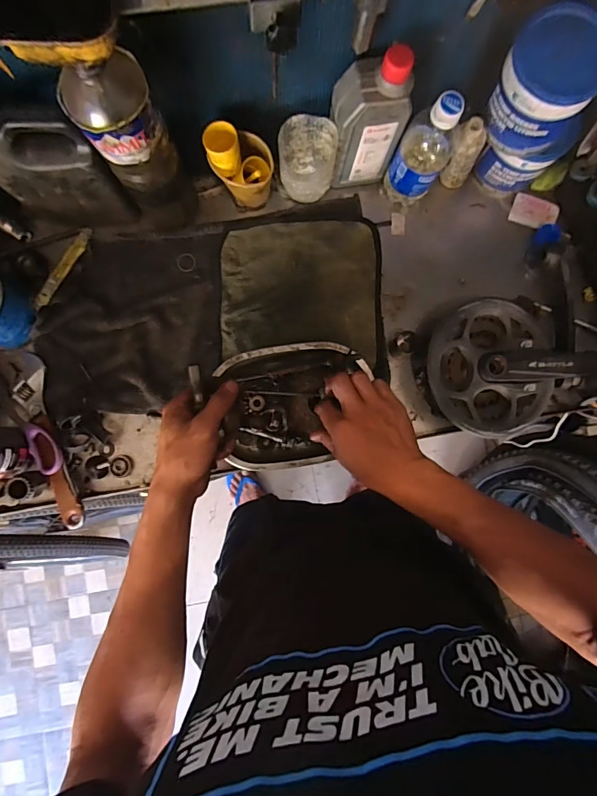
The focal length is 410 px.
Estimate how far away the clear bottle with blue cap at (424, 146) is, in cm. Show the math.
Edge pixels: (454, 90), (397, 201)
Physical span ~ 15.6 cm
Span in the image = sqrt((454 - 397)**2 + (201 - 90)**2) = 125 px
Depth = focal length * physical span / span in the image = 410 * 15.6 / 125 = 51.2 cm
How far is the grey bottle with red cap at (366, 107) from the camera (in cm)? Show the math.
Edge pixels: (372, 58), (372, 182)
Physical span ~ 15.1 cm
Span in the image = 182 - 58 = 124 px
Depth = focal length * physical span / span in the image = 410 * 15.1 / 124 = 49.9 cm
